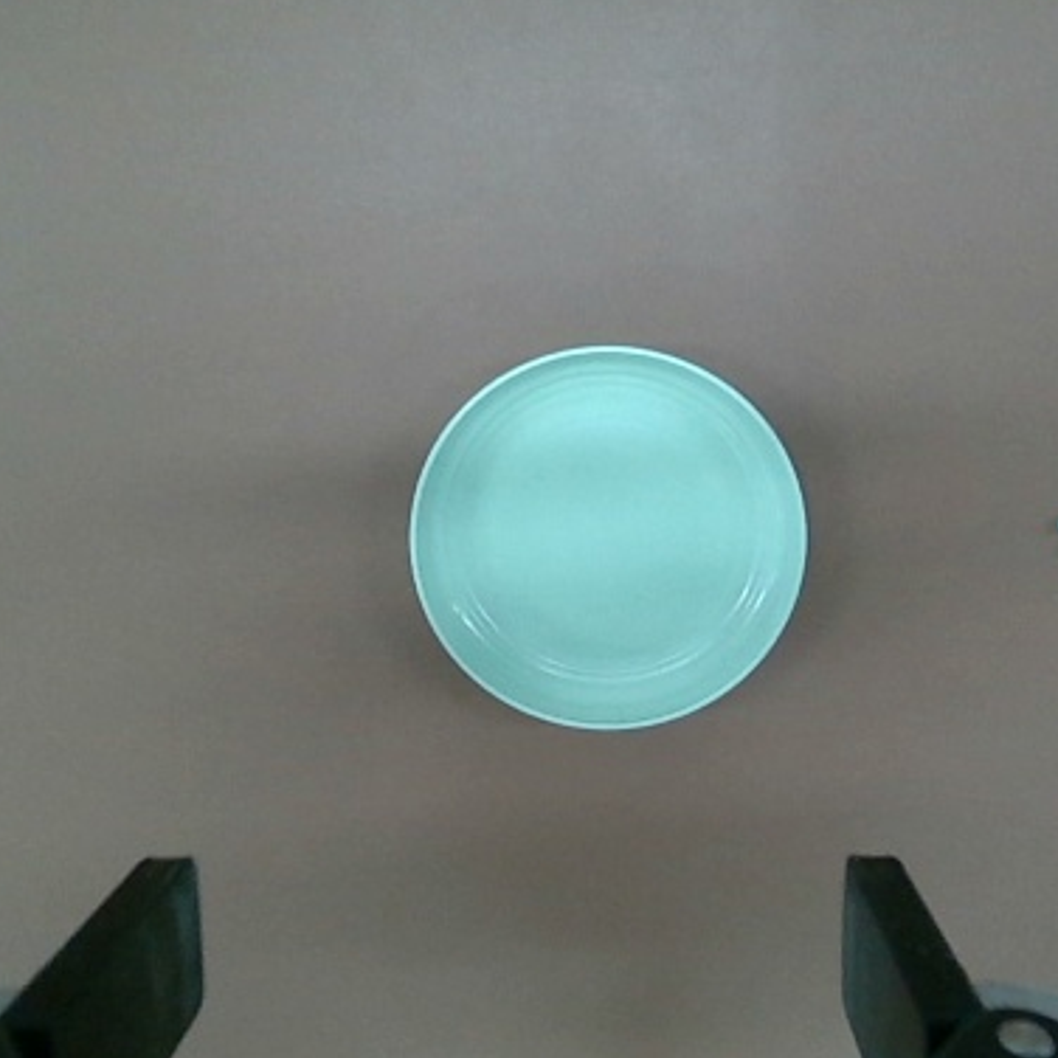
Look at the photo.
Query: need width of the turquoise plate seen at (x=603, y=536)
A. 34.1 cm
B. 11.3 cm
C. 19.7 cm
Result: C. 19.7 cm
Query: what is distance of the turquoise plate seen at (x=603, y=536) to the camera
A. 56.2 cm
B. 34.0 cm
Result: A. 56.2 cm
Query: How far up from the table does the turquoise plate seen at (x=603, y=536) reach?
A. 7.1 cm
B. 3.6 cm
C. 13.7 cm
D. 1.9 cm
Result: D. 1.9 cm
